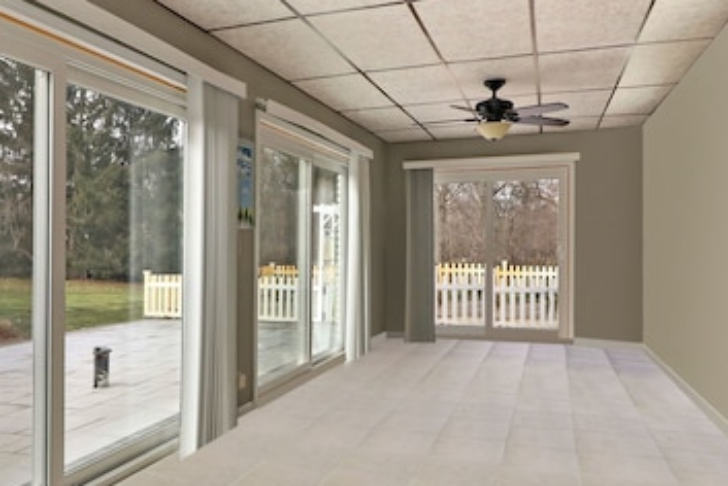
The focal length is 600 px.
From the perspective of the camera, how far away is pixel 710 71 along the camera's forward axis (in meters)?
4.26

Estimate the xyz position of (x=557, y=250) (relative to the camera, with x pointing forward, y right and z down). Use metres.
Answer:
(7.62, 2.41, 0.09)

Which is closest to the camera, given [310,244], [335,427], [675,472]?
[675,472]

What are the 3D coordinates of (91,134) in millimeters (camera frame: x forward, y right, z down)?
(3079, -1421, -563)

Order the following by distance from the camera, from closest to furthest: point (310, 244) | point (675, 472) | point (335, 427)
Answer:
1. point (675, 472)
2. point (335, 427)
3. point (310, 244)

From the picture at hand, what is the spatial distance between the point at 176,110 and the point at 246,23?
2.27ft

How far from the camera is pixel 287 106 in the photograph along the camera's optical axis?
16.7ft

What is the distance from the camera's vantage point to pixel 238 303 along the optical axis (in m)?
4.29

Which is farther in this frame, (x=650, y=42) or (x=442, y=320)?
(x=442, y=320)

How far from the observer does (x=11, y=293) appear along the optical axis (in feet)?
8.65

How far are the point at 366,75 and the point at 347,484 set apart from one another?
314cm

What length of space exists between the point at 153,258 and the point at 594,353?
523 centimetres

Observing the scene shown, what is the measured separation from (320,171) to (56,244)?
3.77m

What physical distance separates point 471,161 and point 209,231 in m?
4.72

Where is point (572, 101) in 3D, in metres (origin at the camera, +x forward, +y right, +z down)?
(5.87, 1.99, -1.36)

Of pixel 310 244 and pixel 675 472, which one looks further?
pixel 310 244

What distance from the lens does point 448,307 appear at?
847 cm

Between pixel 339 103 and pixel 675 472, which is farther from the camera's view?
pixel 339 103

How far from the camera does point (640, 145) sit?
714 cm

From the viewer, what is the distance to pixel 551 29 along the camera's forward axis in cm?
391

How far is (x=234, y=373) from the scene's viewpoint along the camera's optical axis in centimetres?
393

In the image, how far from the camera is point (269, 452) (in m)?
3.55

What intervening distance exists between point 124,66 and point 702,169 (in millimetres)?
3984
